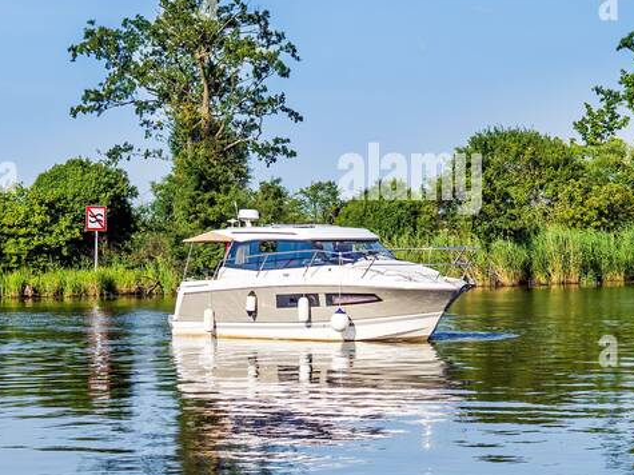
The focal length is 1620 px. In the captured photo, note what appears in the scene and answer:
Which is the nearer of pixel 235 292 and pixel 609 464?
pixel 609 464

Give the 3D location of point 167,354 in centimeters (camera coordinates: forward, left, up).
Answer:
(4307, 394, -309)

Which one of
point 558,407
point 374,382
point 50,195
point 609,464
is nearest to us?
point 609,464

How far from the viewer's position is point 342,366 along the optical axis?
1517 inches

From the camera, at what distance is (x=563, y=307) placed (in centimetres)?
5879

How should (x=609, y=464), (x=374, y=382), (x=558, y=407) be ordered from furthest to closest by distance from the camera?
(x=374, y=382) → (x=558, y=407) → (x=609, y=464)

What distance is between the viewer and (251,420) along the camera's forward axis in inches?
1124

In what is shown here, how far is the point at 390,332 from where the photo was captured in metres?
43.7

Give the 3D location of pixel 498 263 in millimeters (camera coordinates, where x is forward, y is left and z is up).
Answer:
(74576, -8397, -1206)

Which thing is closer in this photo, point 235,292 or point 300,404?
point 300,404

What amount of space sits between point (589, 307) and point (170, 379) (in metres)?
26.0

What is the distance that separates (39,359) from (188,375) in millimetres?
6651

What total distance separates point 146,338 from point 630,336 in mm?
14400

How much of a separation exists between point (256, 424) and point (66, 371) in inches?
468

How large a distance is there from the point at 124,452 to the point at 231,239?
21.6 m

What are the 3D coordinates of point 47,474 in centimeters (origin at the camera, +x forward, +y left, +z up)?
(2293, 377, -332)

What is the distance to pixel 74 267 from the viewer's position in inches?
3090

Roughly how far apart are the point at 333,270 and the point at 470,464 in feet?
69.2

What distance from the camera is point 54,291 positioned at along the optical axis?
7379cm

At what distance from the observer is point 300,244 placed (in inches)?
1803

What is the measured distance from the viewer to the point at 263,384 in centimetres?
3496

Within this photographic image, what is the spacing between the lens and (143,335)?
49.8 meters

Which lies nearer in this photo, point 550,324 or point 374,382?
point 374,382
